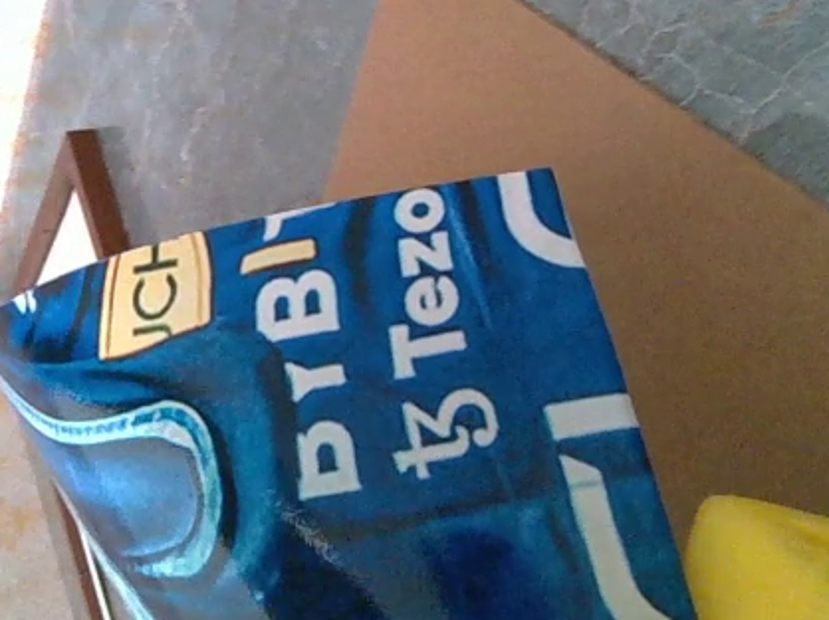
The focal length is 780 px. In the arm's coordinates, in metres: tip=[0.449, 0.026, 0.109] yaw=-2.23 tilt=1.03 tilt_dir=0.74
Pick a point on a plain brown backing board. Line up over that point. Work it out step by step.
Plain brown backing board: pixel (780, 345)
Where the gripper would land: (343, 523)
Gap right in the picture ≈ 0.006 m
Gap up in the picture ≈ 0.005 m
Picture right, in the arm's axes = (cos(yaw), sin(yaw)) = (cos(-2.23), sin(-2.23)) = (-0.612, -0.790)
Picture up, in the arm's axes = (-sin(yaw), cos(yaw)) = (0.790, -0.612)
Move = gap right * picture right + gap up * picture up = 0.006 * (-0.612, -0.790) + 0.005 * (0.790, -0.612) = (0.000, -0.008) m
New position = tip + move = (0.449, 0.026) + (0.000, -0.008) = (0.449, 0.018) m
Distance to move = sqrt(0.000^2 + (-0.008)^2) = 0.008 m
Lined up to begin with (within 0.02 m)? 0.008 < 0.02, so yes
